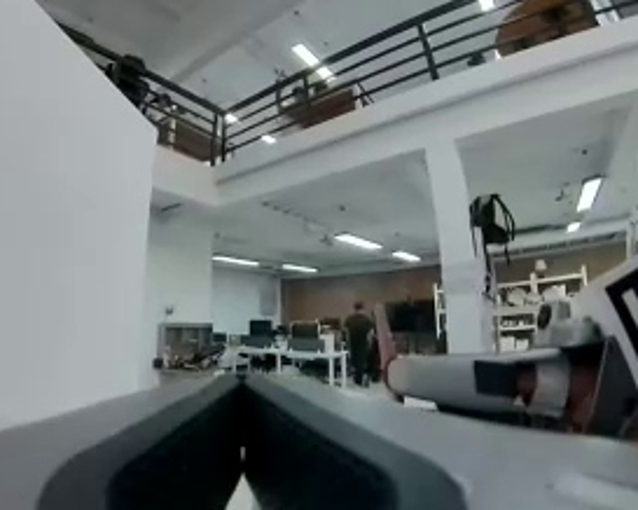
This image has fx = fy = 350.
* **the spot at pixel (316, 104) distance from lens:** 357.3 cm
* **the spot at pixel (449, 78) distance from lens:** 252.7 cm
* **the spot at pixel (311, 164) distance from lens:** 321.1 cm
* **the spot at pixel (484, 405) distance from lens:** 20.2 cm
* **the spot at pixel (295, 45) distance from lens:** 542.2 cm
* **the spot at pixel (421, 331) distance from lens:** 754.3 cm
